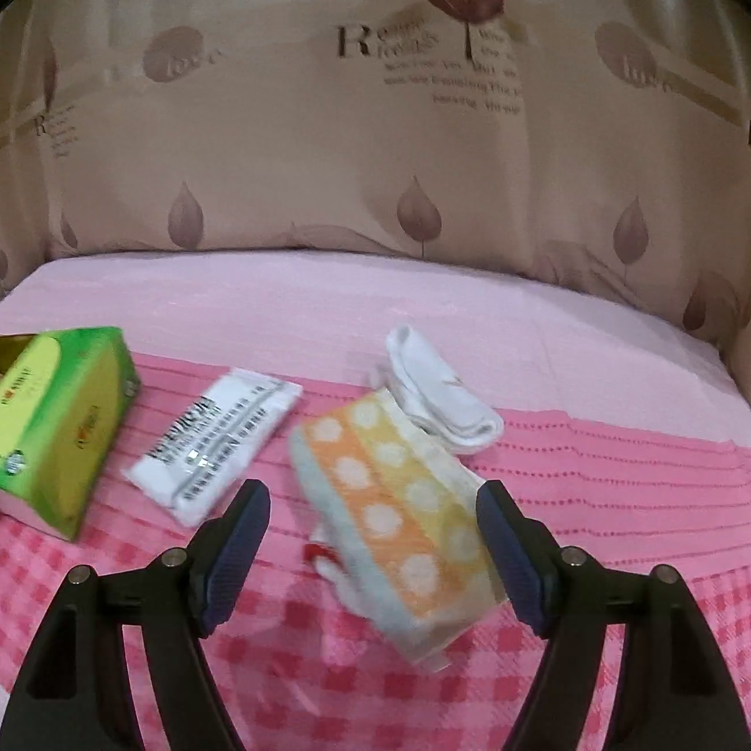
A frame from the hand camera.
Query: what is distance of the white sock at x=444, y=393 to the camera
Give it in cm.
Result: 18.3cm
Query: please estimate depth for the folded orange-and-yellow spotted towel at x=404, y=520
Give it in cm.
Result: 13.4cm
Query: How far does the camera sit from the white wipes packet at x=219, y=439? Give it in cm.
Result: 19.4cm
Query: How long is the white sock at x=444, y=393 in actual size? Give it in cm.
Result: 8.4cm
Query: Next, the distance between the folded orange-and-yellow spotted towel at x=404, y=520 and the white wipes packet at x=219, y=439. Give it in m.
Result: 0.120m
